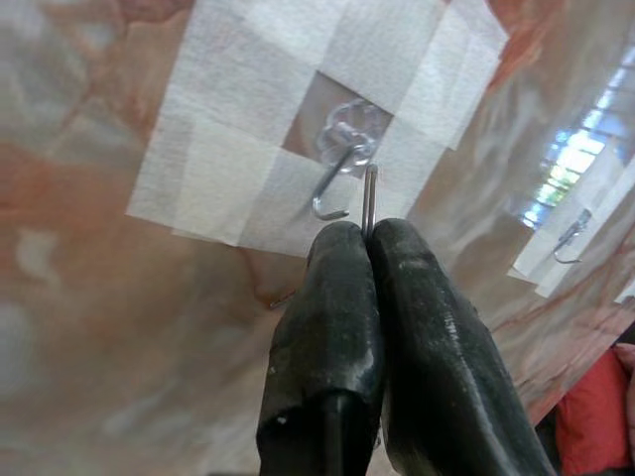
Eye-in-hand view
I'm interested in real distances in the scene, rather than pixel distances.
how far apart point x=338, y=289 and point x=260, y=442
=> approx. 2.7cm
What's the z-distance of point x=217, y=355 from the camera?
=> approx. 15.1cm
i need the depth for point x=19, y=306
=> approx. 10.2cm
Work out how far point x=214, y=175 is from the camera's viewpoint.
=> approx. 11.0cm
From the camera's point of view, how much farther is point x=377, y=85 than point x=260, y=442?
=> approx. 6.0cm
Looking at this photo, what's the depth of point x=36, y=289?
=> approx. 10.2cm
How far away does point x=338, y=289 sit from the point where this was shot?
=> approx. 6.4cm
